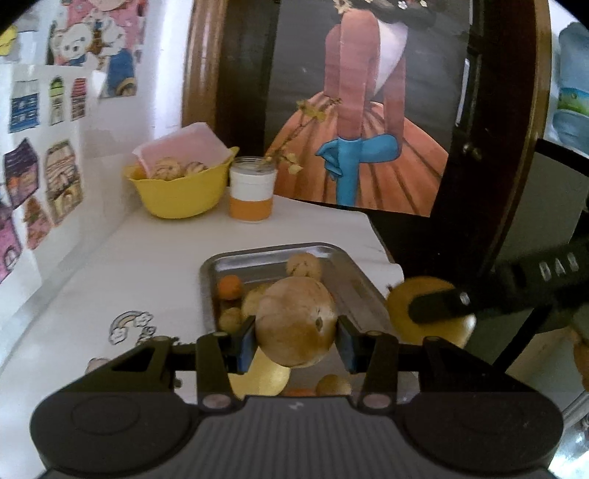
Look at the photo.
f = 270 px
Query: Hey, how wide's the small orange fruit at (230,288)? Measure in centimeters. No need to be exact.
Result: 3 cm
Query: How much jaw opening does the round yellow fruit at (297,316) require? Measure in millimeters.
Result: 41 mm
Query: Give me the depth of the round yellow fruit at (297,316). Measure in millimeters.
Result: 128 mm
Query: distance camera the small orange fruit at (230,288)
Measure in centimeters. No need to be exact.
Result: 30 cm
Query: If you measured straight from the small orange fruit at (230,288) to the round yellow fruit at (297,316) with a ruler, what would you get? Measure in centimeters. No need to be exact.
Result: 19 cm
